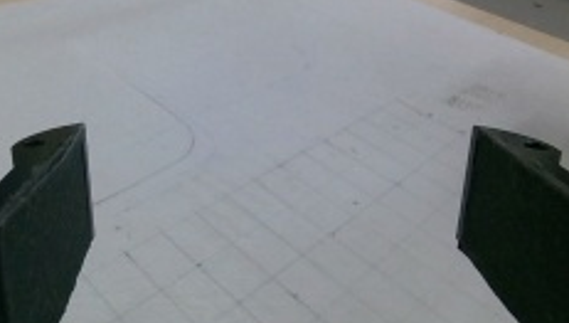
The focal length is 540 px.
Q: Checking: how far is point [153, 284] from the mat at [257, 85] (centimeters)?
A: Somewhere around 17.4 centimeters.
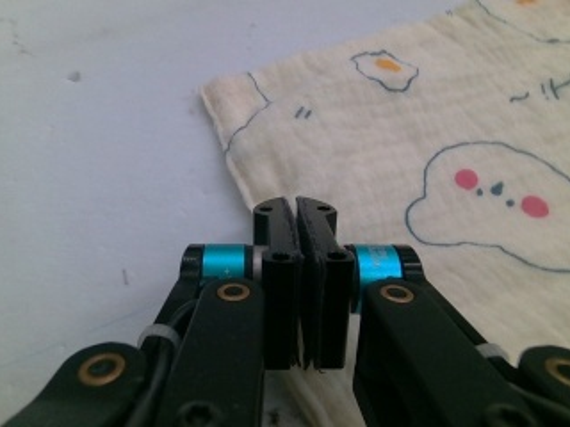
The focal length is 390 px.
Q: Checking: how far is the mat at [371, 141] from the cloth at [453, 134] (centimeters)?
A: Somewhere around 3.1 centimeters.
